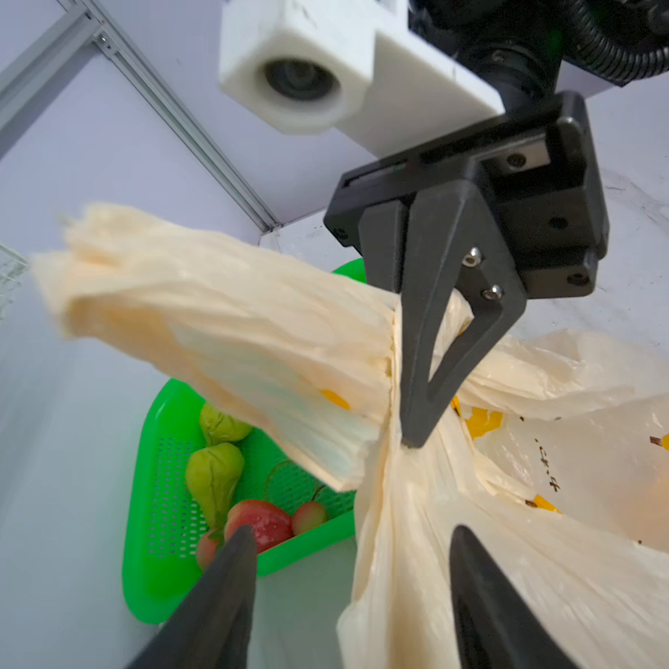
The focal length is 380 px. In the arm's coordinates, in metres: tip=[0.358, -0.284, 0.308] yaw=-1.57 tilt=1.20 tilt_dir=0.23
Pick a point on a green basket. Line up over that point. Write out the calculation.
Green basket: pixel (152, 526)
Where the gripper would land: (379, 561)
Error right in the picture ≈ -0.362 m
Error up in the picture ≈ 0.086 m
Picture right, in the arm's axes = (cos(yaw), sin(yaw)) = (cos(-1.57), sin(-1.57)) = (0.001, -1.000)
Picture up, in the arm's axes = (-sin(yaw), cos(yaw)) = (1.000, 0.001)
Move = error right × picture right + error up × picture up = -0.362 × (0.001, -1.000) + 0.086 × (1.000, 0.001) = (0.086, 0.362) m
New position = tip + move = (0.358, -0.284) + (0.086, 0.362) = (0.444, 0.078) m
Length of the move = √(0.086² + 0.362²) = 0.372 m
Already lined up (within 0.02 m)? 0.372 ≥ 0.02, so no
